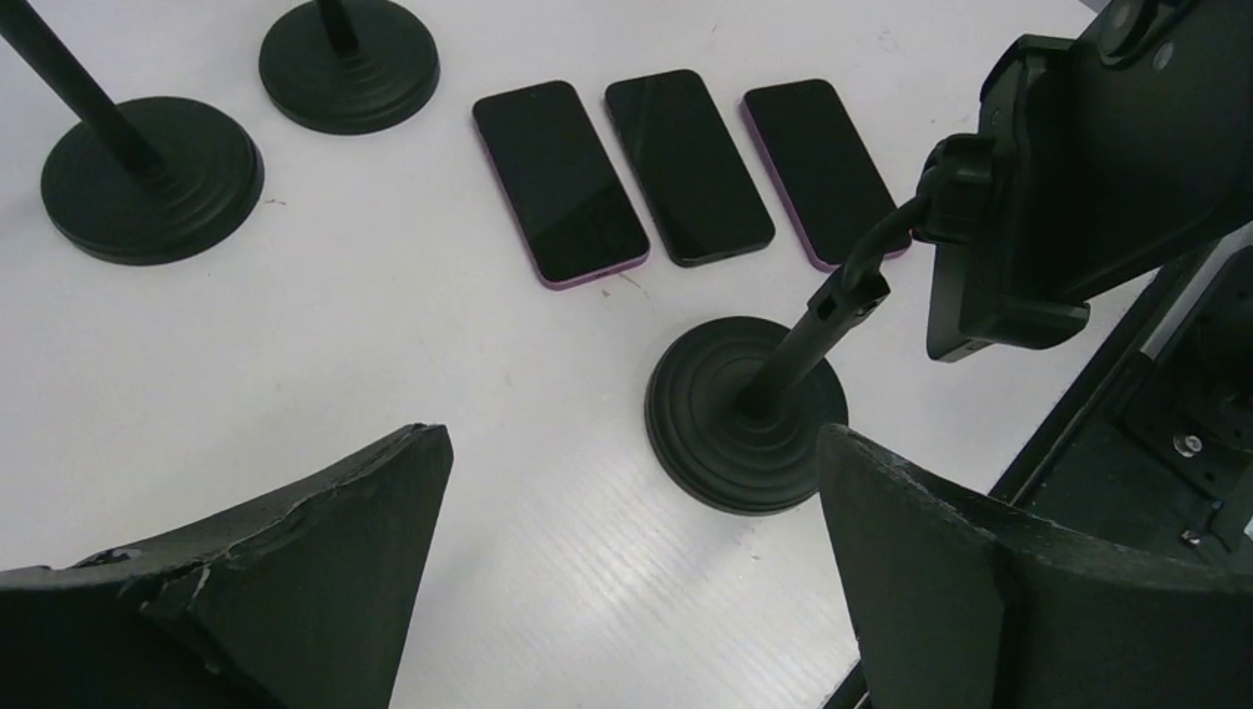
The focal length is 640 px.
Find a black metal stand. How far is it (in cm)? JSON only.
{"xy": [350, 58], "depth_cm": 41.3}
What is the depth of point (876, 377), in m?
0.378
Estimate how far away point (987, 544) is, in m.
0.078
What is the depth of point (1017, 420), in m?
0.377
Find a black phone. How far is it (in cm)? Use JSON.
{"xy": [816, 154], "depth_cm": 43.2}
